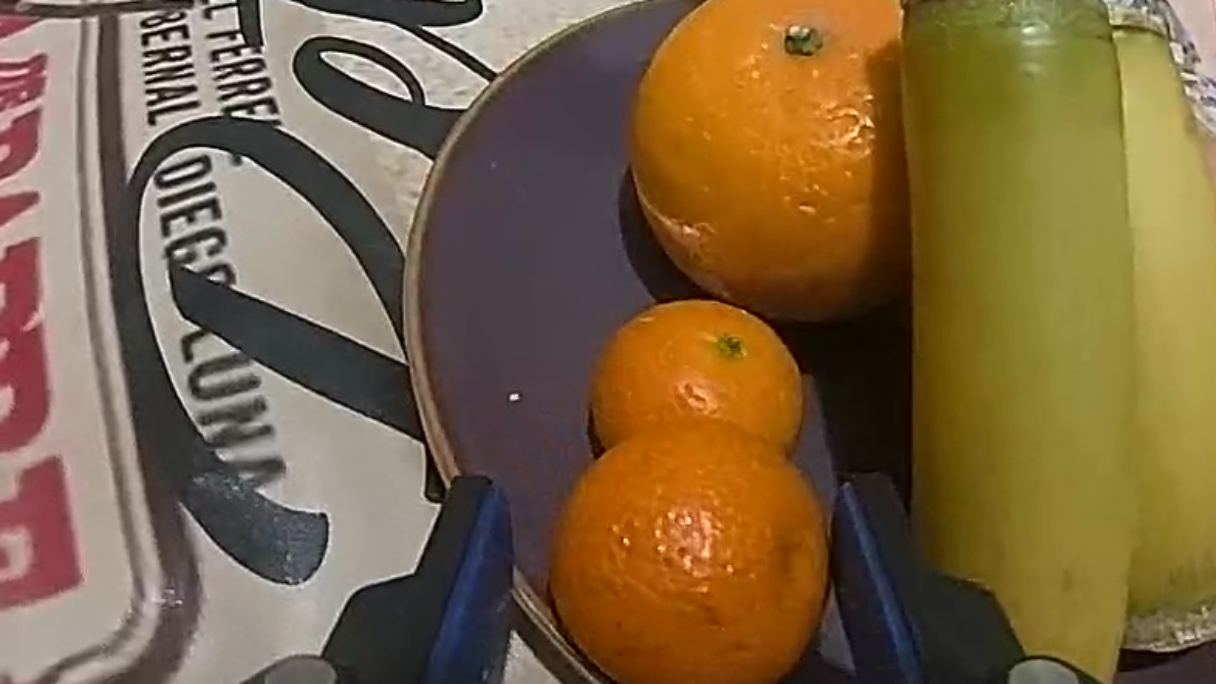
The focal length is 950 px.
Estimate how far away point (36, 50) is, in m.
0.201
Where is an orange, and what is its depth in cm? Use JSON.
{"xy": [687, 543], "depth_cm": 11.5}
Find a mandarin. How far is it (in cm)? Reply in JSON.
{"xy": [687, 361], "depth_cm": 14.2}
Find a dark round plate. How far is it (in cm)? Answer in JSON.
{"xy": [532, 249], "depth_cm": 17.0}
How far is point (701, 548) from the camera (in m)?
0.115
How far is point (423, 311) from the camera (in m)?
0.149
